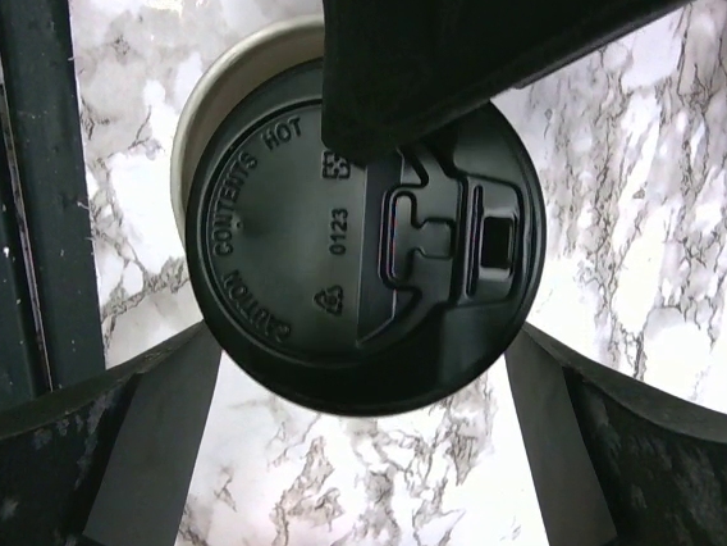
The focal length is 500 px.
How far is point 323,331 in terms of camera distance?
11.3 centimetres

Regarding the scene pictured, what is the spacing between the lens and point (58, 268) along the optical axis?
0.249 metres

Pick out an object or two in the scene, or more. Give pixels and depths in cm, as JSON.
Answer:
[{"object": "round black plastic sip lid", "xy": [301, 289], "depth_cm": 11.3}]

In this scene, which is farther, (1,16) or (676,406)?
(1,16)

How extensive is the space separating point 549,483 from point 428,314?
0.153 ft

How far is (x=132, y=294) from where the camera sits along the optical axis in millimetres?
255

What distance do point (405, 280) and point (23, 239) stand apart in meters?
0.215

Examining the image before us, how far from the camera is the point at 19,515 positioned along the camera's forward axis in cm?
6.9

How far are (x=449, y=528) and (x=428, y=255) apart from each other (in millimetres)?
293

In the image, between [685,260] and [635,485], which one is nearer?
[635,485]

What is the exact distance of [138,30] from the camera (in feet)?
0.690

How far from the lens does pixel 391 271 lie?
0.113 m

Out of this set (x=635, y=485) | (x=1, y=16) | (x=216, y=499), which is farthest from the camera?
(x=216, y=499)

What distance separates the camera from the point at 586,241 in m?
0.269

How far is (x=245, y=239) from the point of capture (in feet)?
0.371

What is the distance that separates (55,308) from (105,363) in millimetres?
37

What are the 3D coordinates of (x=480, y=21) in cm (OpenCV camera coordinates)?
(1.7, -3.7, 7.3)

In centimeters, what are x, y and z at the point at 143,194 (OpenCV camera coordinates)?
(-10.2, -3.7, 23.7)
